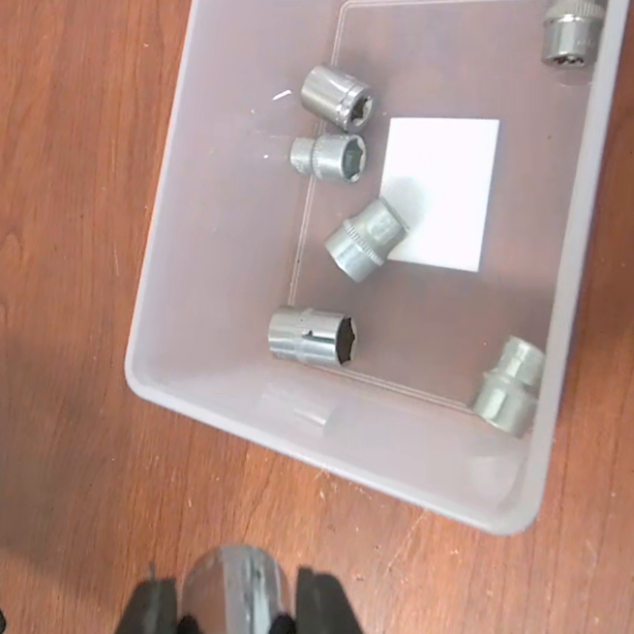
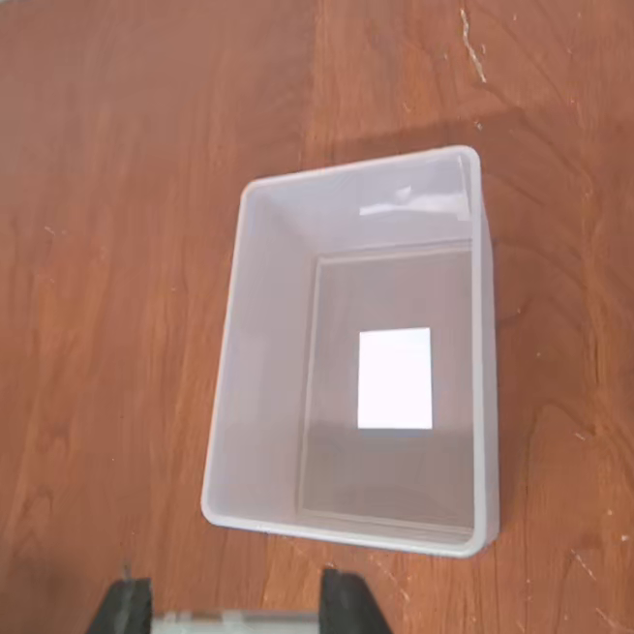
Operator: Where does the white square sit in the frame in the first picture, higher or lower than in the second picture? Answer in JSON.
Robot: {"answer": "higher"}
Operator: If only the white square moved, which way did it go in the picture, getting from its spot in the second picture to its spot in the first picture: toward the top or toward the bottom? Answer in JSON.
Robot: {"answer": "toward the top"}
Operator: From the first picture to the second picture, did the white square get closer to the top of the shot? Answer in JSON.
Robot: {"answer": "no"}
